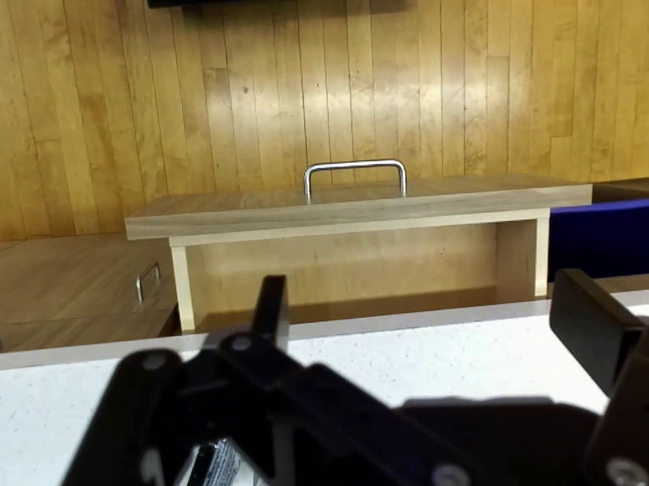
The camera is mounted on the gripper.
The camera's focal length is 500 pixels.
camera-to-spot at pixel x=80, y=464 distance:
8.2 centimeters.
distance camera to the spot at pixel x=393, y=467:
7.3 centimeters.
the spot at pixel x=299, y=143 camera distance:
121.5 centimeters.
estimated depth of the spot at pixel x=271, y=430:
10.0 centimeters.
the spot at pixel x=370, y=20 range from camera:
117.7 centimeters.
lens-to-spot at pixel x=478, y=58 distance:
122.4 centimeters.
estimated depth of the spot at pixel x=128, y=334:
53.3 centimeters.
